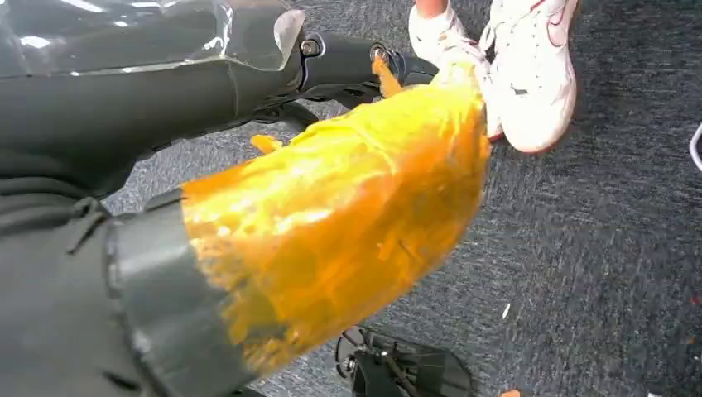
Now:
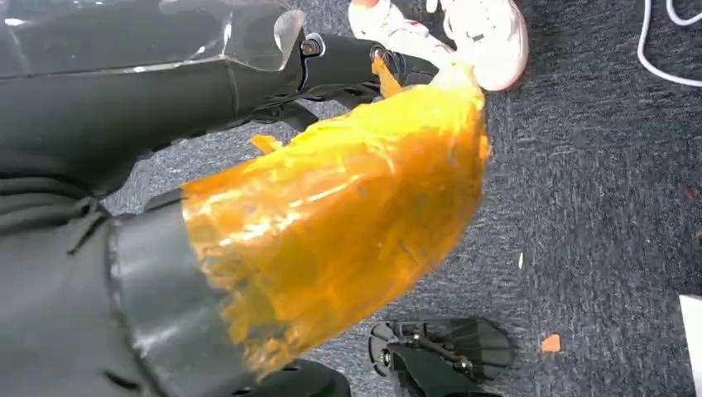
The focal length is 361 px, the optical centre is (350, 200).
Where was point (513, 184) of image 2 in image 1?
[522, 235]
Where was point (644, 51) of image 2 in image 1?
[697, 143]
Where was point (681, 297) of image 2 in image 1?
[650, 395]
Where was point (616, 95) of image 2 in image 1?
[653, 179]
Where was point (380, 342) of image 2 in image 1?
[348, 346]
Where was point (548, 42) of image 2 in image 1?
[602, 103]
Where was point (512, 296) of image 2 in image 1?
[487, 342]
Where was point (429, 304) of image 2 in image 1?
[405, 324]
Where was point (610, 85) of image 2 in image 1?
[651, 167]
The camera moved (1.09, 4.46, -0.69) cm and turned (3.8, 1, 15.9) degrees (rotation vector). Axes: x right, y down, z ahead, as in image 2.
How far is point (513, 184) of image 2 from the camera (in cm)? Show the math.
In image 1: (522, 235)
Lens distortion: small
Without the rotation = (522, 235) rotated by (-3.8, -1, -15.9) degrees = (521, 211)
Disparity in y = 211 - 184 = 27 px
Pixels from centre = 211 - 200 = 11 px
Depth = (focal length · move down - pixels from centre · move ahead) / disparity = (361 · 4.46 - 11 · (-0.69)) / 27 = (1610.06 - (-7.59)) / 27 = 1617.65 / 27 = 59.9 cm
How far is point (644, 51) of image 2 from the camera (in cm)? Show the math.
In image 1: (697, 143)
Lens distortion: small
Without the rotation = (697, 143) rotated by (-3.8, -1, -15.9) degrees = (655, 79)
Disparity in y = 79 - 51 = 28 px
Pixels from centre = 79 - 200 = -121 px
Depth = (focal length · move down - pixels from centre · move ahead) / disparity = (361 · 4.46 - (-121) · (-0.69)) / 28 = (1610.06 - 83.49) / 28 = 1526.57 / 28 = 54.5 cm
